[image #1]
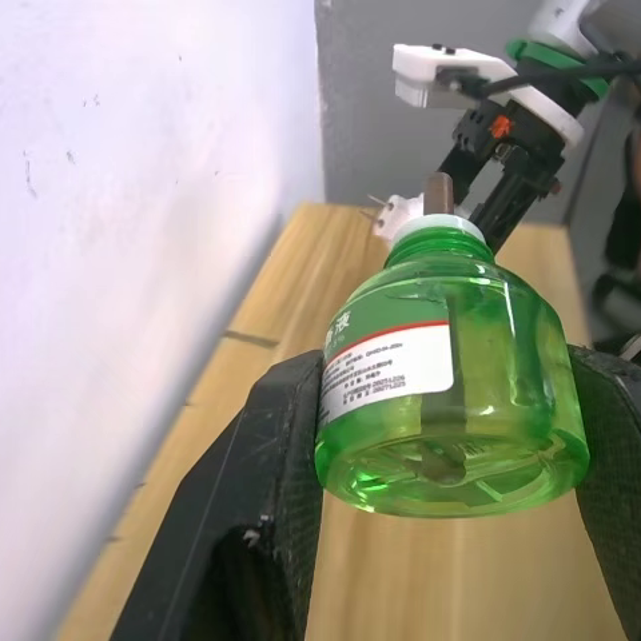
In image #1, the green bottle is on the right.
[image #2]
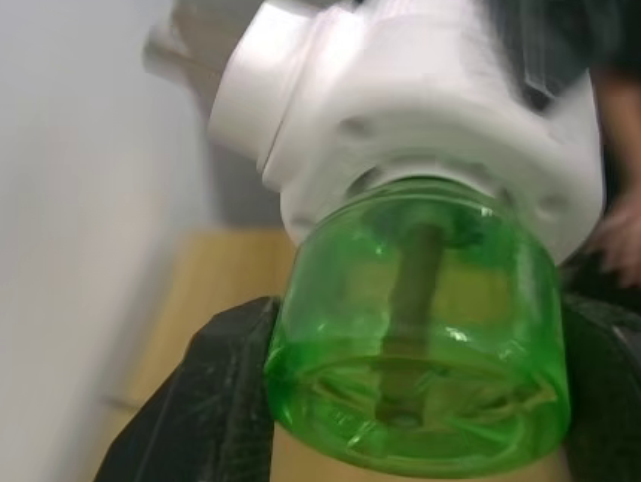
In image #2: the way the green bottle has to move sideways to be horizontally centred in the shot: left.
